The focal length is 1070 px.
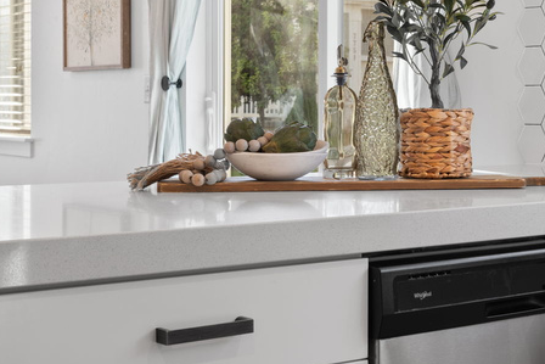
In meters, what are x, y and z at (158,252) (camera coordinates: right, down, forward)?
(-0.14, 0.09, 1.34)

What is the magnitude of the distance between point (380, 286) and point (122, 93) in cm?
322

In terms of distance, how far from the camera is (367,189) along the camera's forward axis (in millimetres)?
1892

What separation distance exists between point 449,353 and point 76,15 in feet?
11.9

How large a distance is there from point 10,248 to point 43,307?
0.29 ft

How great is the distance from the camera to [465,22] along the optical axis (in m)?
1.97

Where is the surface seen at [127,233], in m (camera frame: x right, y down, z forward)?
(-0.17, 0.06, 1.32)

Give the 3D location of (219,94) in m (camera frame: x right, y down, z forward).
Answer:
(-0.21, -0.35, 4.25)

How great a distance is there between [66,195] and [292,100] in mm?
2116

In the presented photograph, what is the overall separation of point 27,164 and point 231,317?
4057 mm

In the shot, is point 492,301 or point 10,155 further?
point 10,155

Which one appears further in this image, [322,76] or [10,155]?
[10,155]

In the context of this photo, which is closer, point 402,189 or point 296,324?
point 296,324

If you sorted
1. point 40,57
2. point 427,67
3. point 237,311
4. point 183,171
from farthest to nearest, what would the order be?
point 40,57, point 427,67, point 183,171, point 237,311

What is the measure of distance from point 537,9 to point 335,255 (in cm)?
155

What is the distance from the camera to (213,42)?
4.28 meters

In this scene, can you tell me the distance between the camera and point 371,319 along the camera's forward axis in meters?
1.54

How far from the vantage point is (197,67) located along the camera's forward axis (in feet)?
14.1

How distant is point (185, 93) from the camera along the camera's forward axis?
4259 millimetres

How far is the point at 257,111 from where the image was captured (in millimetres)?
4065

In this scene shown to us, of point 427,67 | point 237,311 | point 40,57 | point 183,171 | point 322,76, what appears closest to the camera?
point 237,311

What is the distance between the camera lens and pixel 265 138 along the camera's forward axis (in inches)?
78.0

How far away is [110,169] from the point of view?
4.66m
